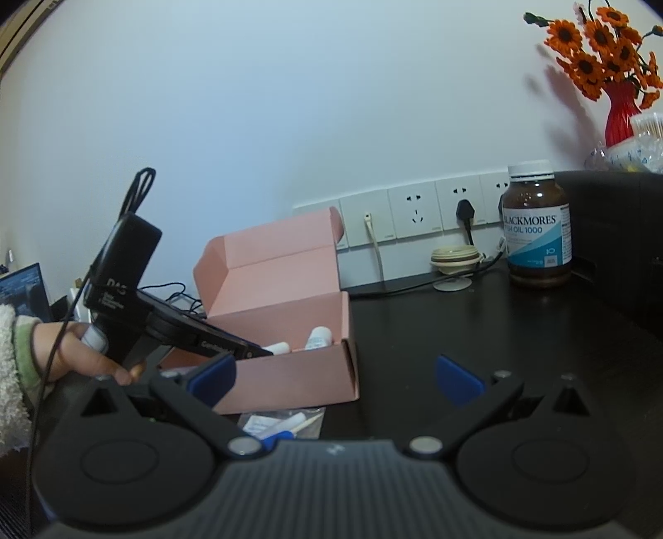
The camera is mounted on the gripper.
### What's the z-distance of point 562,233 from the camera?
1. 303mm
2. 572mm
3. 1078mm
1

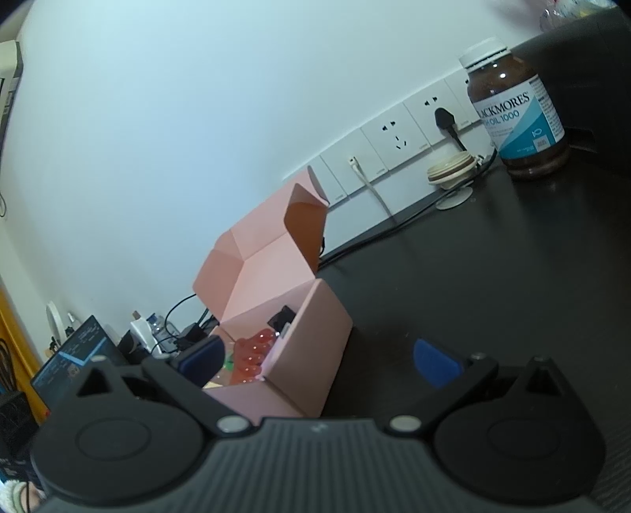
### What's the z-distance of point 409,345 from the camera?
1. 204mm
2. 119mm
1

